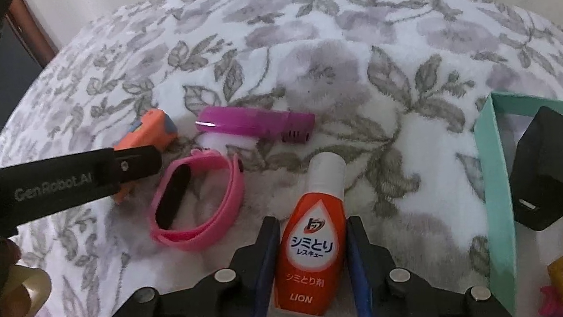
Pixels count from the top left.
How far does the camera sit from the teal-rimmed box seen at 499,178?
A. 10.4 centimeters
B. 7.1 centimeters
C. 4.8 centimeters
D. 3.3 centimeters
A
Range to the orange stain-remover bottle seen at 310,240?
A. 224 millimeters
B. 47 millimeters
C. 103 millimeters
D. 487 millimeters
C
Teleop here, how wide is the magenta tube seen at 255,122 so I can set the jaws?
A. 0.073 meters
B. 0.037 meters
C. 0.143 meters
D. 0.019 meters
D
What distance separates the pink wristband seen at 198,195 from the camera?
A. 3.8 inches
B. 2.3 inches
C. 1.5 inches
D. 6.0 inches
D
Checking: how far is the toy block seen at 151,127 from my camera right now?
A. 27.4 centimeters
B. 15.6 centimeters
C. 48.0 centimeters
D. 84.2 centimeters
B
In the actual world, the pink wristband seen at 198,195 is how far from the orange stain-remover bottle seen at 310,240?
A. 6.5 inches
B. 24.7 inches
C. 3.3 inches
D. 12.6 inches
C
